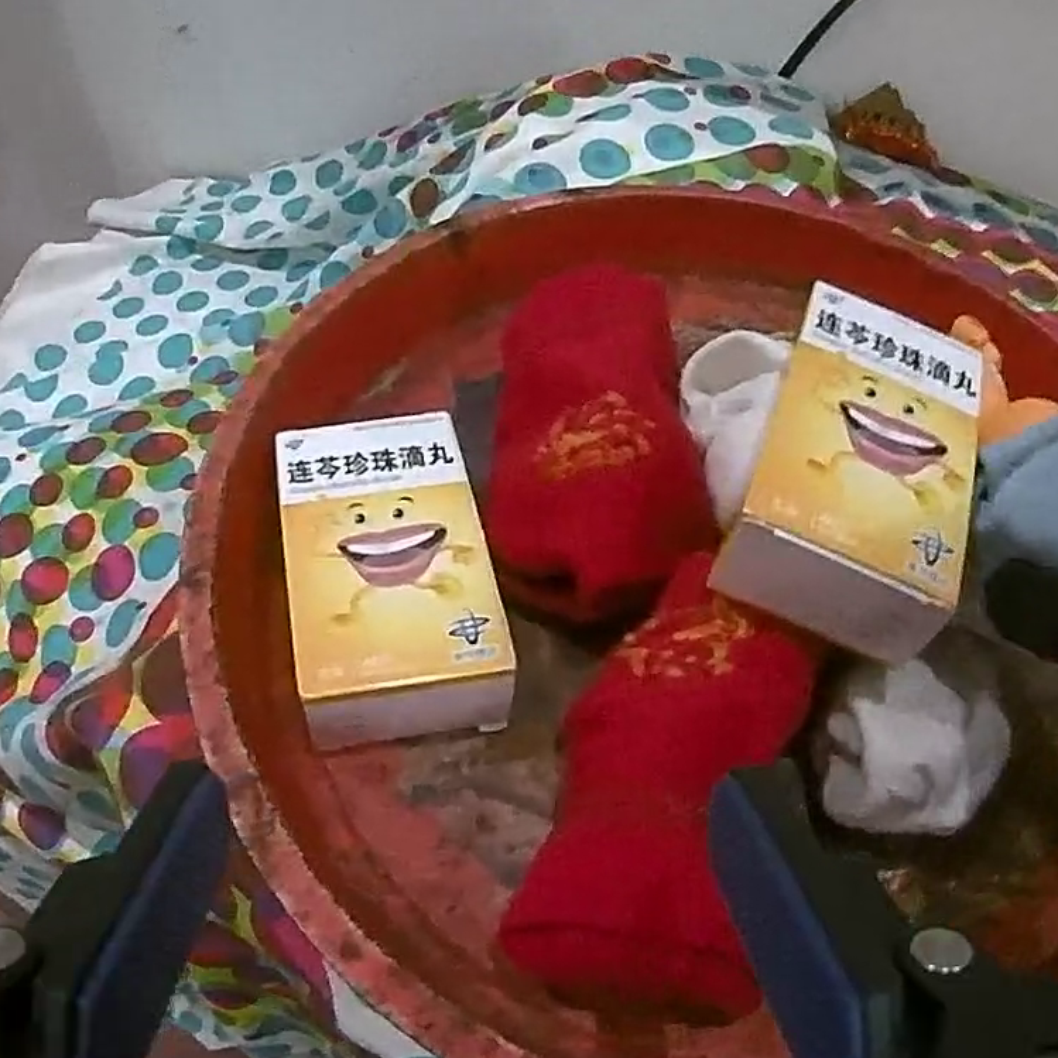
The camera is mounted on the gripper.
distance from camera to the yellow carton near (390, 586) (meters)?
0.208 meters
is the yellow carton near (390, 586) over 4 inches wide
No
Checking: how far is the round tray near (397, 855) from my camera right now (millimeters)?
196 millimeters
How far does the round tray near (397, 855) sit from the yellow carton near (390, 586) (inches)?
2.5 inches
